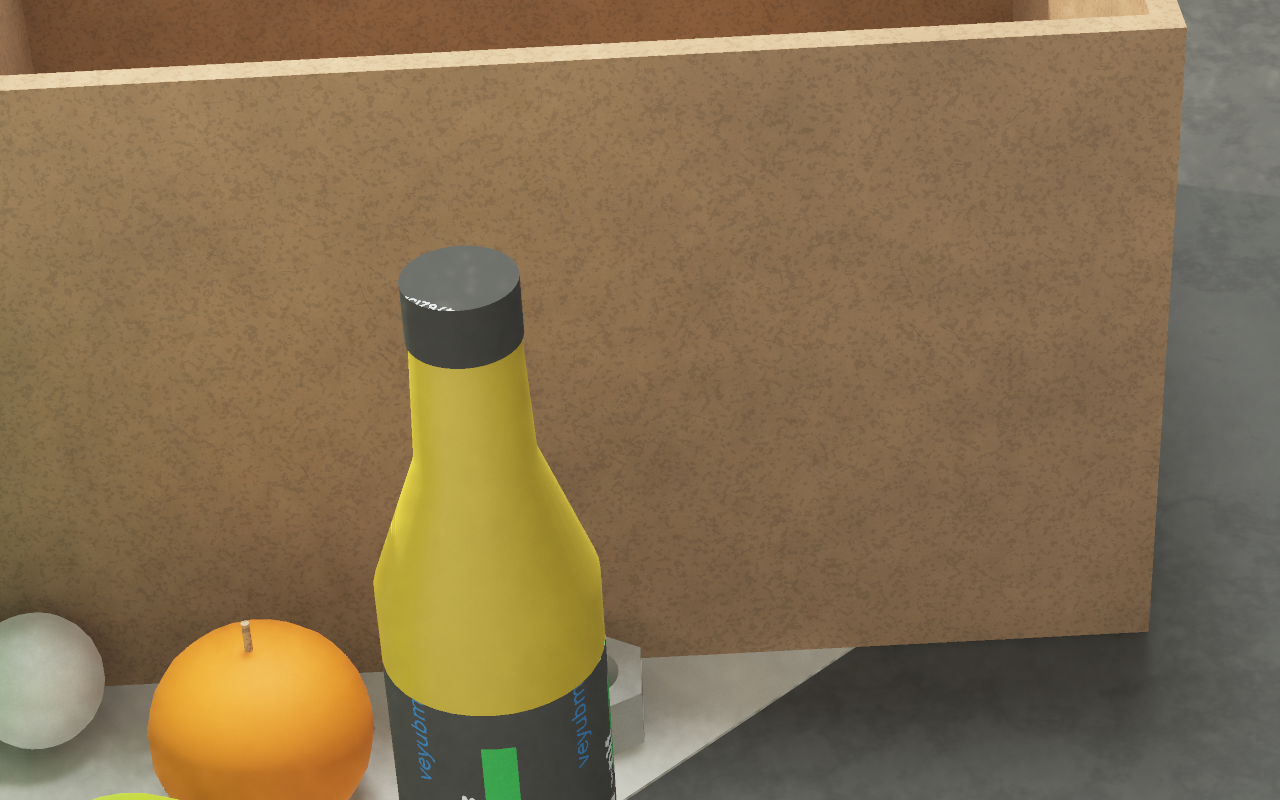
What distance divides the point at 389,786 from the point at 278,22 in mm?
361

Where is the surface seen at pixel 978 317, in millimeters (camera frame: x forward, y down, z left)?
(914, -25, -102)

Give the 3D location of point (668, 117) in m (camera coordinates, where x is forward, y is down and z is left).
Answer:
(0.872, -0.081, -0.008)

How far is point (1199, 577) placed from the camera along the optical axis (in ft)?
3.31

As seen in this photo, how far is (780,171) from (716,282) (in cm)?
4.2

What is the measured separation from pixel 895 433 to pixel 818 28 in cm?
29.1

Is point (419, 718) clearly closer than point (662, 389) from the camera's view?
Yes

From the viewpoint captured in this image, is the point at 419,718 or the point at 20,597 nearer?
the point at 419,718

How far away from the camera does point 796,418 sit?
3.064 ft

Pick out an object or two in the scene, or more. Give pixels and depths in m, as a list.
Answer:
- ball [46, 680]: 0.937 m

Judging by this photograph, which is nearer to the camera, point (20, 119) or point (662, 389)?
point (20, 119)

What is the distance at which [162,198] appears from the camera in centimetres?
88.3

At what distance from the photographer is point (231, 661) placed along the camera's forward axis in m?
0.90

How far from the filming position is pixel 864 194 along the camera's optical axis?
2.916 feet

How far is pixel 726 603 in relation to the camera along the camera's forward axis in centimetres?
97.4

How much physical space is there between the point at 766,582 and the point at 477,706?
0.20 meters

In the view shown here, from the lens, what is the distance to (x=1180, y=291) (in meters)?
1.15

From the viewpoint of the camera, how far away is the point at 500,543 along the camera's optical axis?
771 mm
